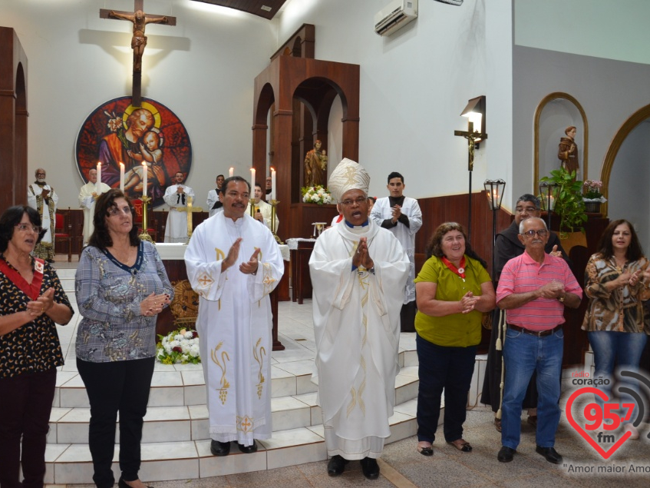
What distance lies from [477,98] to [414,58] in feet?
5.88

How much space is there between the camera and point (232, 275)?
144 inches

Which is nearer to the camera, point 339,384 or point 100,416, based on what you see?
point 100,416

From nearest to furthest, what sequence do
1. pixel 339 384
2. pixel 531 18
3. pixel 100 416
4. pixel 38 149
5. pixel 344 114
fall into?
pixel 100 416 < pixel 339 384 < pixel 531 18 < pixel 344 114 < pixel 38 149

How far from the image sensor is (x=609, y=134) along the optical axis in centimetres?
674

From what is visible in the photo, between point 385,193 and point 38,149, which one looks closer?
point 385,193

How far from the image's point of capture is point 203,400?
423 cm

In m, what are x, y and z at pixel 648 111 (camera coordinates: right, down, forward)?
(3.80, -1.56, 6.93)

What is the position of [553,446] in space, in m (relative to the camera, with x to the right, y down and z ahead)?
(1.55, 1.37, 3.99)

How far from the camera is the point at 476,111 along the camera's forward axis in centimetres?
662

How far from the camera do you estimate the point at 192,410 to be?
406cm

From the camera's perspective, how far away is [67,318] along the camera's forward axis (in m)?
2.88

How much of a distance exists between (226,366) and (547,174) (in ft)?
14.7

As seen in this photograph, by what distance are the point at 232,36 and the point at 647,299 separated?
11.7 metres

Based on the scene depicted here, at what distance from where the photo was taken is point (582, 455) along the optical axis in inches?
157

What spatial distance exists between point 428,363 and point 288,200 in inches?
234

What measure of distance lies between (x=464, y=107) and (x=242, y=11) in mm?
8571

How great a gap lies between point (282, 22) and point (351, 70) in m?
4.85

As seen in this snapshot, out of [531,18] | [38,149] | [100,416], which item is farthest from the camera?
[38,149]

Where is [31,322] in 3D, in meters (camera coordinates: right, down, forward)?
(-1.44, 0.38, 2.79)

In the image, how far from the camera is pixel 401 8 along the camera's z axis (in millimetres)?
7897

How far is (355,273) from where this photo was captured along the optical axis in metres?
3.59

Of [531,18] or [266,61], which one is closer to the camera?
[531,18]
